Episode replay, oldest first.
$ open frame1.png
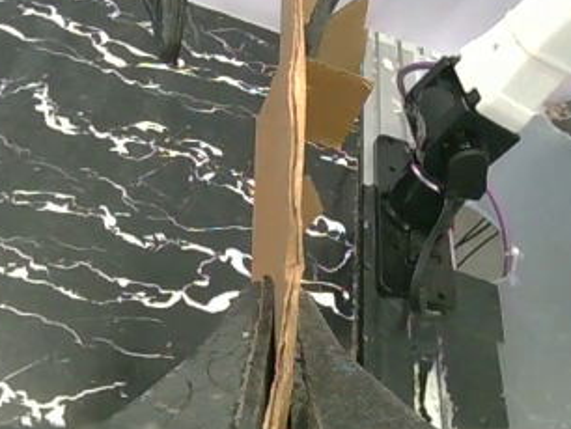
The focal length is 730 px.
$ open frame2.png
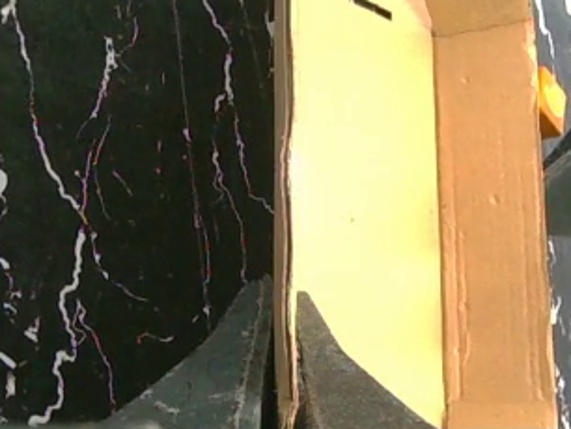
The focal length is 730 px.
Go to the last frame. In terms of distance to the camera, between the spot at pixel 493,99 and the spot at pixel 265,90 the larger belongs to the spot at pixel 493,99.
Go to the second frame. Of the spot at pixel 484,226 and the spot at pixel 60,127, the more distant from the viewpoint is the spot at pixel 484,226.
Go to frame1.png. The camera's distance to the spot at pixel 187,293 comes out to 52.8 cm.
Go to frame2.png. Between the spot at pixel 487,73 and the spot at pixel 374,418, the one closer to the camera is the spot at pixel 374,418.
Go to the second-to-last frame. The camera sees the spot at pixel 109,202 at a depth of 56.0 cm.
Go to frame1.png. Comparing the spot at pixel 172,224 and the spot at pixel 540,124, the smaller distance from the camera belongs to the spot at pixel 172,224.
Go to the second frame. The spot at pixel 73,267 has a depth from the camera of 21.0 cm.
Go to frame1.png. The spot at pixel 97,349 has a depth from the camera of 47.4 cm.
